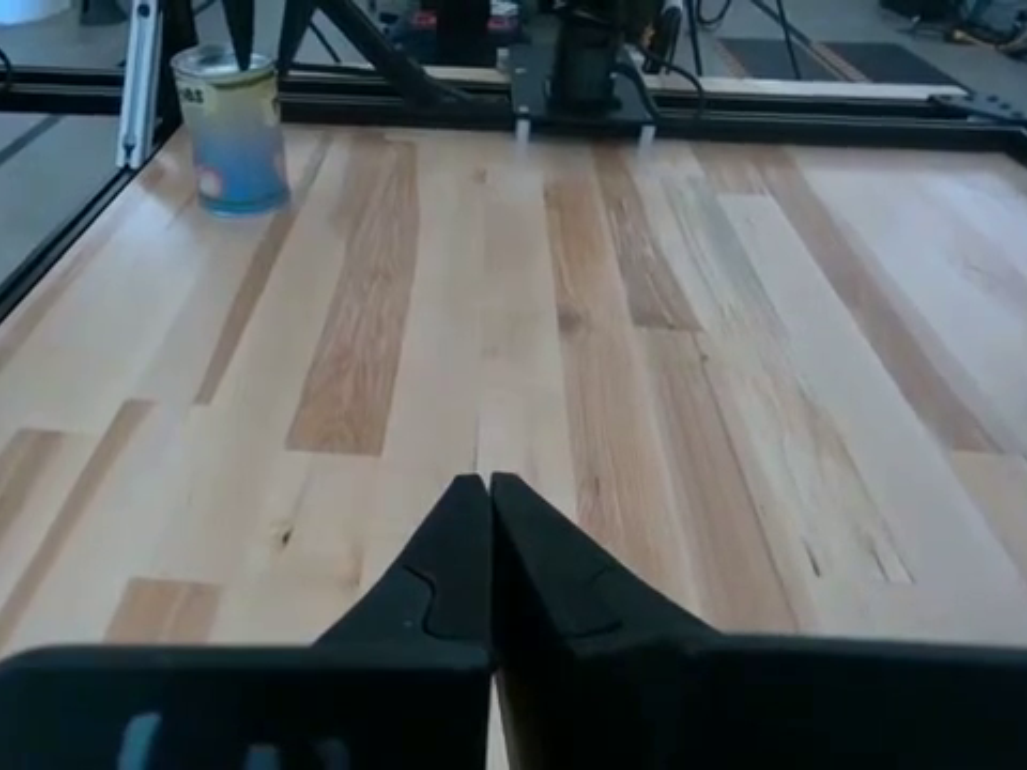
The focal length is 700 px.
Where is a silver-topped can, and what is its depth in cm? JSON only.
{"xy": [227, 97], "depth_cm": 43.4}
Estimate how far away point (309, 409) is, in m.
0.341
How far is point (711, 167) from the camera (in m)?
0.554
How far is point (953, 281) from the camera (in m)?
0.429
